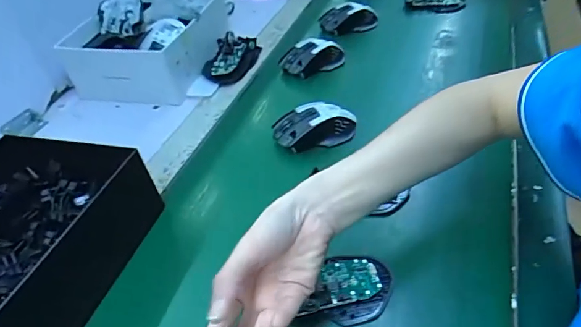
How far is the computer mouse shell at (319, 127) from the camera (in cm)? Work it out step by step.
Edge pixels: (272, 134), (357, 121)
True size ≈ 11.4 cm
Size in pixels = √((357 − 272)² + (134 − 121)²) = 86 px
Focal length ≈ 410 px
Distance from the camera = focal length × true size / size in pixels = 410 × 11.4 / 86 = 54.3 cm
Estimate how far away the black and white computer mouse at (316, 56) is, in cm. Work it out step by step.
Edge pixels: (279, 66), (342, 48)
True size ≈ 10.9 cm
Size in pixels = √((342 − 279)² + (66 − 48)²) = 66 px
Distance from the camera = focal length × true size / size in pixels = 410 × 10.9 / 66 = 67.7 cm
